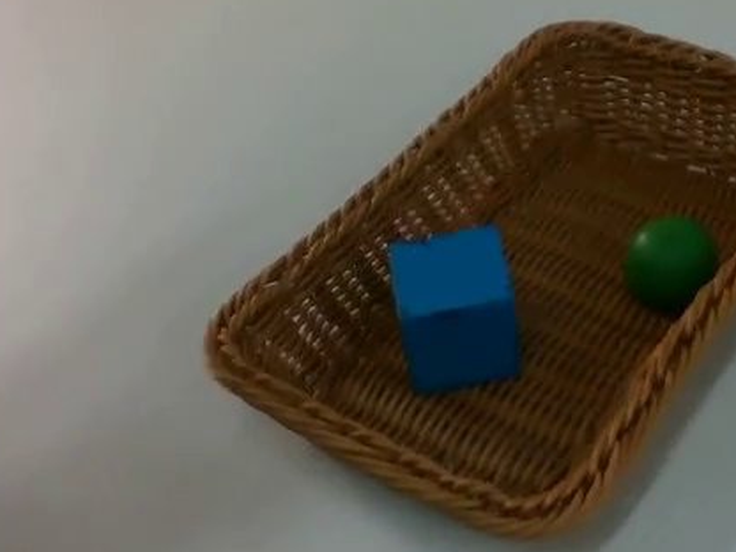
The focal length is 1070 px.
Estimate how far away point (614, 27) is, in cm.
59.3
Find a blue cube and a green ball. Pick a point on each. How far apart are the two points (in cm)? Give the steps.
Blue cube: at (450, 278), depth: about 46.6 cm
Green ball: at (674, 255), depth: about 49.4 cm
Gap in the image plane: about 10.2 cm
Depth gap = 49.4 - 46.6 = 2.8 cm
Total distance = sqrt(gap in the image plane^2 + depth gap^2) = sqrt(10.2^2 + 2.8^2) = 10.6 cm
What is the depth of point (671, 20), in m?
0.709
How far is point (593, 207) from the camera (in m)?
0.573
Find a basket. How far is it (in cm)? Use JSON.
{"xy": [604, 128], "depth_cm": 60.8}
